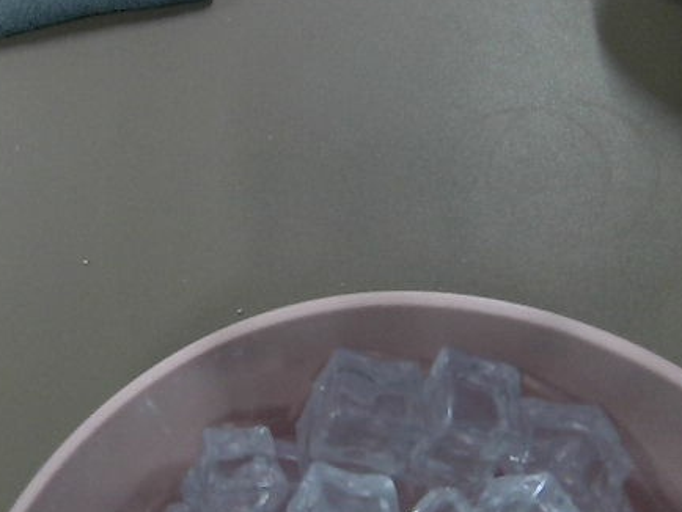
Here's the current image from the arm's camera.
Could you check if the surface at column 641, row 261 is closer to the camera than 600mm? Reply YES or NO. YES
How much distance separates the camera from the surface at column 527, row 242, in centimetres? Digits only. 26.1
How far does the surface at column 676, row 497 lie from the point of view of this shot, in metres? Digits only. 0.170
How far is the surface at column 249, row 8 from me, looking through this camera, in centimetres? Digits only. 31.7
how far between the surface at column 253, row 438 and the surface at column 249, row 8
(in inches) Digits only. 8.1
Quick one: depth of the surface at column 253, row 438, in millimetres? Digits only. 184
